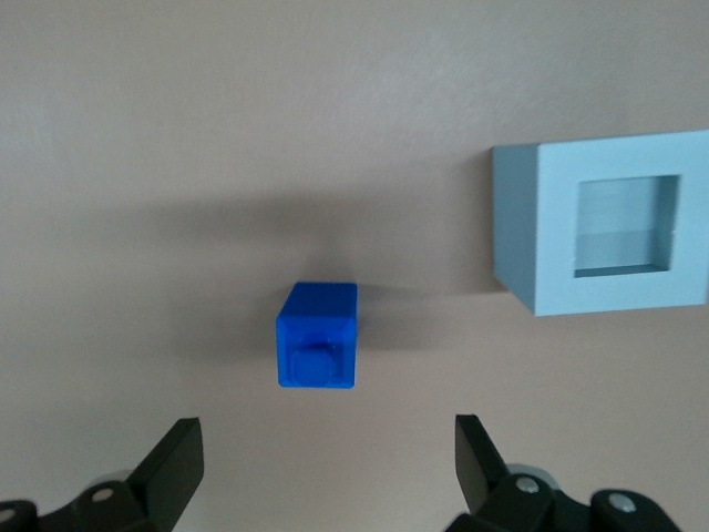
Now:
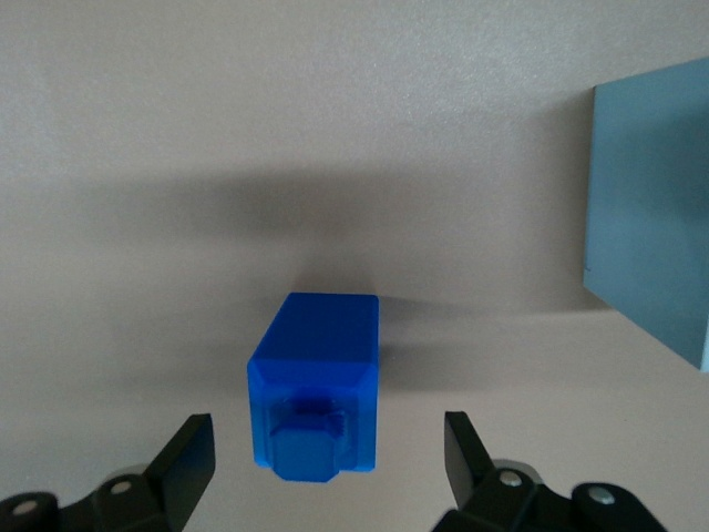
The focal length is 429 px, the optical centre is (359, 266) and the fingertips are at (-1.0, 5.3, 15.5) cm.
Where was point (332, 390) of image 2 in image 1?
[327, 333]
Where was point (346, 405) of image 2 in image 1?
[336, 342]
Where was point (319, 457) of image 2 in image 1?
[320, 369]
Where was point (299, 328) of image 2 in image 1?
[306, 301]
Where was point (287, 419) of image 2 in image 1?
[301, 348]
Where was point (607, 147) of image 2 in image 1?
[500, 186]
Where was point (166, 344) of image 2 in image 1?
[209, 320]
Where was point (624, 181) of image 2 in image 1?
[506, 207]
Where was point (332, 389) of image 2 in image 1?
[328, 333]
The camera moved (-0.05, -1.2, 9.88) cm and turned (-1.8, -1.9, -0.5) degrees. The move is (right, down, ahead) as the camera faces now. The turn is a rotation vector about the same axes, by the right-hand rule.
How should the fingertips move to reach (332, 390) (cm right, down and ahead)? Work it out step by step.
Match in image 1: (327, 333)
Lens distortion: small
Without the rotation = (327, 333) rotated by (1.8, 1.9, 0.5) degrees = (341, 319)
Disparity in y = 319 - 390 = -71 px
Pixels from centre = 319 - 266 = 53 px
Depth = (focal length * move down - pixels from centre * move ahead) / disparity = (429 * (-1.2) - 53 * 9.88) / (-71) = (-514.8 - 523.64) / (-71) = -1038.44 / (-71) = 14.6 cm
Right of the camera = (x - centre x) * depth / focal length = (332 - 359) * 14.6 / 429 = -0.9 cm
Down from the camera = (y - centre y) * depth / focal length = (390 - 266) * 14.6 / 429 = 4.2 cm
Offset = (right, down, depth) - fingertips = (-0.9, 4.2, 14.6) - (-1.0, 5.3, 15.5) = (0.1, -1.1, -0.9) cm
Between the fingers? maybe
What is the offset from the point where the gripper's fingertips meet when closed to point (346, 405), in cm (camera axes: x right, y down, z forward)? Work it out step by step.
Match in image 1: (336, 342)
Lens distortion: small
Without the rotation = (336, 342) rotated by (1.8, 1.9, 0.5) degrees = (350, 328)
Disparity in y = 328 - 405 = -77 px
Pixels from centre = 328 - 266 = 62 px
Depth = (focal length * move down - pixels from centre * move ahead) / disparity = (429 * (-1.2) - 62 * 9.88) / (-77) = (-514.8 - 612.56) / (-77) = -1127.36 / (-77) = 14.6 cm
Right of the camera = (x - centre x) * depth / focal length = (346 - 359) * 14.6 / 429 = -0.4 cm
Down from the camera = (y - centre y) * depth / focal length = (405 - 266) * 14.6 / 429 = 4.7 cm
Offset = (right, down, depth) - fingertips = (-0.4, 4.7, 14.6) - (-1.0, 5.3, 15.5) = (0.6, -0.6, -0.9) cm
Between the fingers? yes
